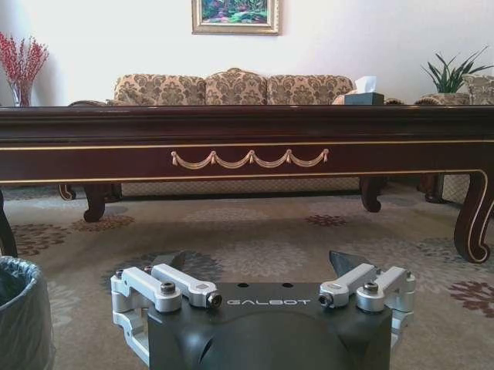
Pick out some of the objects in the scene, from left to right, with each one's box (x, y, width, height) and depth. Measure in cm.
1. gray trash can: [0, 257, 55, 113], 33.3 cm
2. red berry branch: [0, 32, 49, 68], 251.7 cm
3. beige floral carpet: [4, 185, 490, 185], 124.9 cm
4. glass vase: [9, 81, 23, 26], 251.6 cm
5. floral patterned sofa: [71, 68, 288, 129], 255.2 cm
6. gold framed painting: [191, 0, 92, 35], 272.7 cm
7. tissue box: [344, 92, 40, 13], 119.6 cm
8. green potted plant: [422, 46, 72, 58], 275.7 cm

